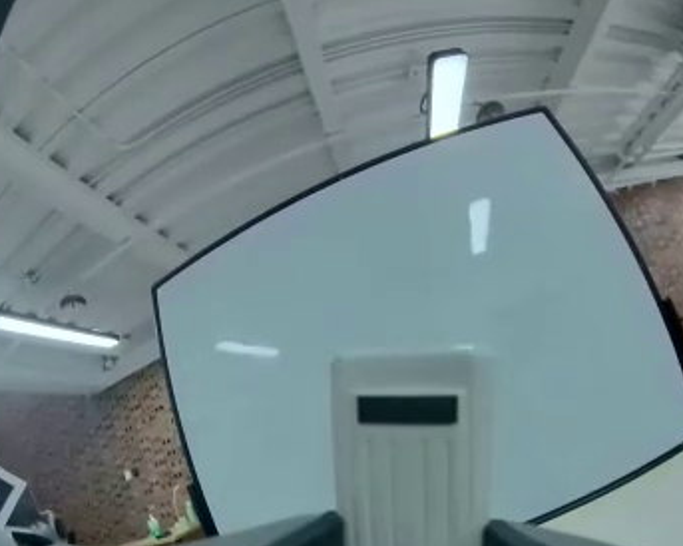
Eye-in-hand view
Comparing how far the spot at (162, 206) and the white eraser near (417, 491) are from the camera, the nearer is the white eraser near (417, 491).
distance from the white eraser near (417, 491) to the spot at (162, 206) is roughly 262 centimetres
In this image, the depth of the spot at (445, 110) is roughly 166 centimetres.
